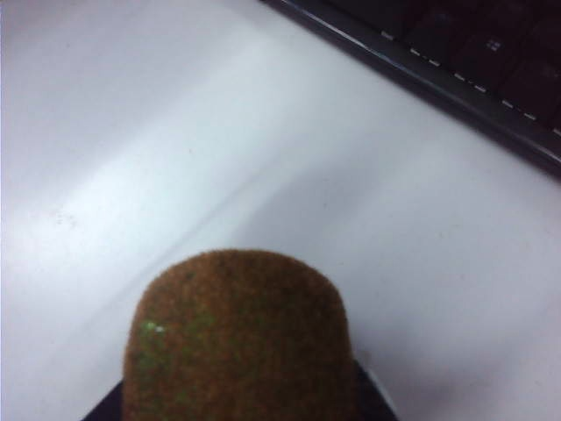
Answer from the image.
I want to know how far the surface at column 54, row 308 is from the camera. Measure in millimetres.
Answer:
194 millimetres.
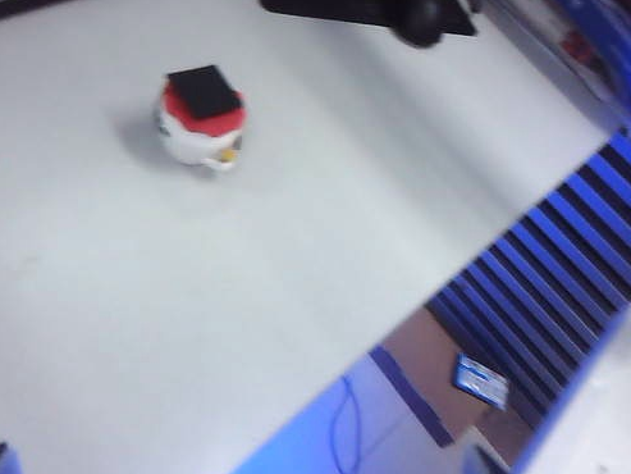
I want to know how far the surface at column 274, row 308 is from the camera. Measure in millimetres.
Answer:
347 millimetres.
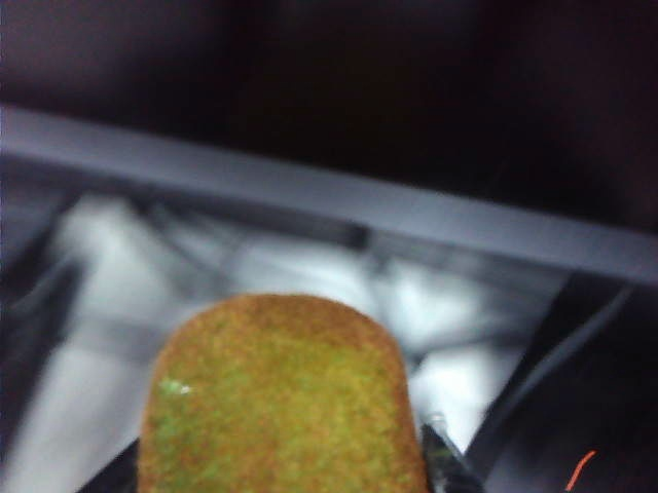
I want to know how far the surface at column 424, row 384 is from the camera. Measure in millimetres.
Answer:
220 millimetres.
